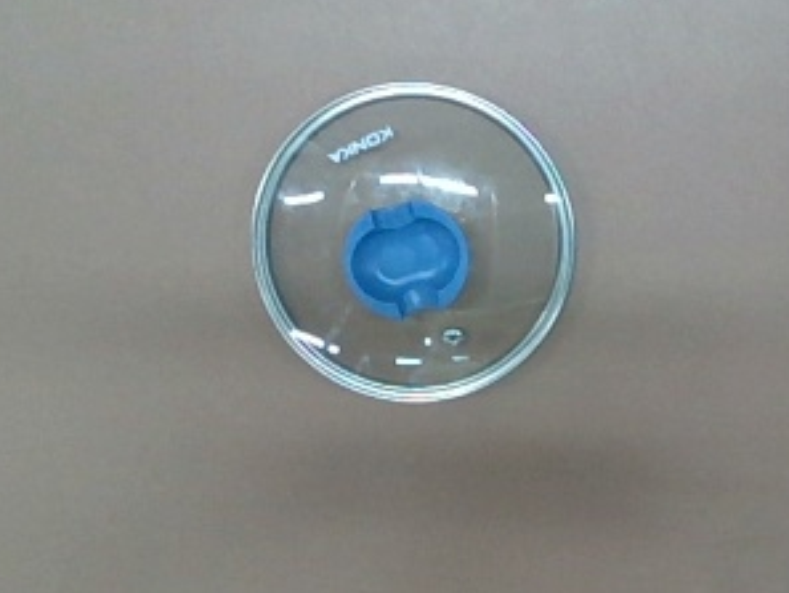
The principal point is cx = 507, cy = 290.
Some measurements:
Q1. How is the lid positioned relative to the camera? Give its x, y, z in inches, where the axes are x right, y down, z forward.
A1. [-1.7, -0.9, 19.8]

